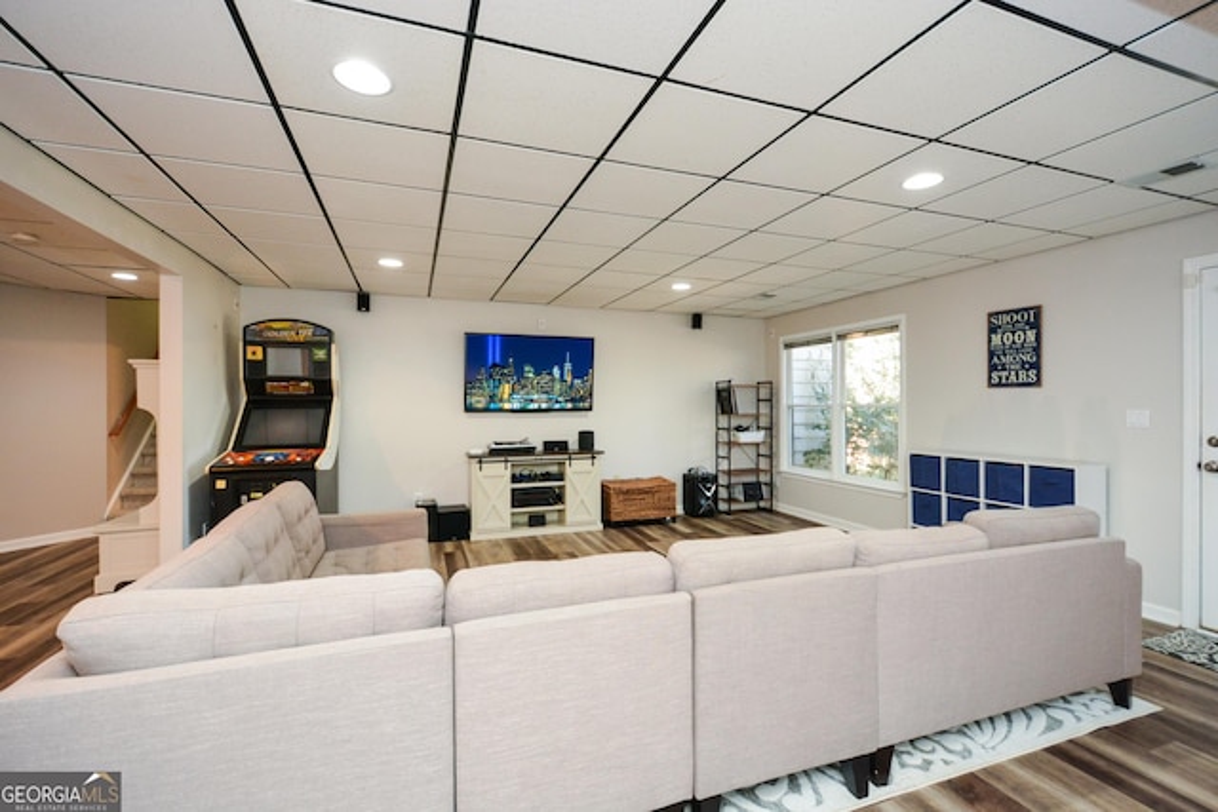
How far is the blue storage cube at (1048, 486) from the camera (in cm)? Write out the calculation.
Endpoints: (1028, 486), (1075, 486)
True size ~ 32.2 cm
Apparent size = 1075 - 1028 = 47 px
Focal length ~ 530 px
Depth = focal length * true size / apparent size = 530 * 32.2 / 47 = 363.1 cm
